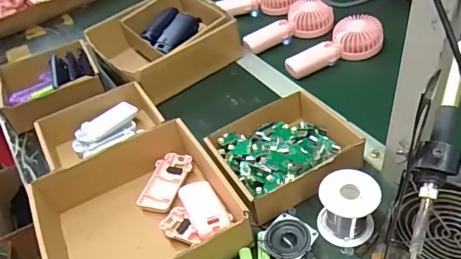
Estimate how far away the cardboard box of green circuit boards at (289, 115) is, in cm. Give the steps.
Edges: (234, 188), (347, 121)
Real span ≈ 17.5 cm
Apparent span = √((347 − 234)² + (188 − 121)²) = 131 px
Focal length ≈ 410 px
Depth = focal length × real span / apparent span = 410 × 17.5 / 131 = 54.8 cm
